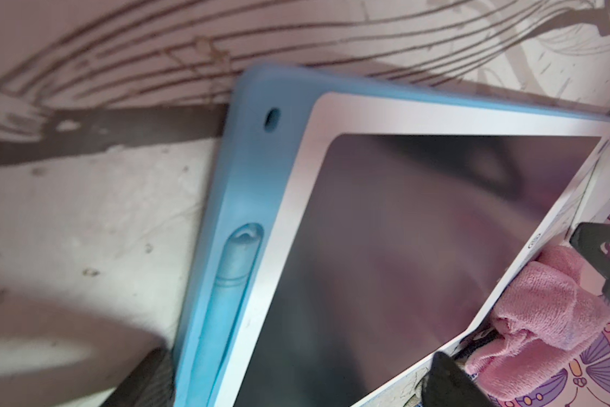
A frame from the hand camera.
Question: Determine which of the drawing tablet at (387, 196) and the fluffy pink cloth at (550, 319) is farther from the gripper's fingertips and name it. Format: JSON
Answer: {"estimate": "fluffy pink cloth"}

Question: Which vertical direction in the image is the fluffy pink cloth at (550, 319) from the stylus at (242, 244)? Answer up or down. Format: JSON
Answer: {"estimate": "down"}

Question: In terms of the image's left and right, which way does the drawing tablet at (387, 196) go to reach the stylus at (242, 244)? Format: JSON
Answer: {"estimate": "left"}

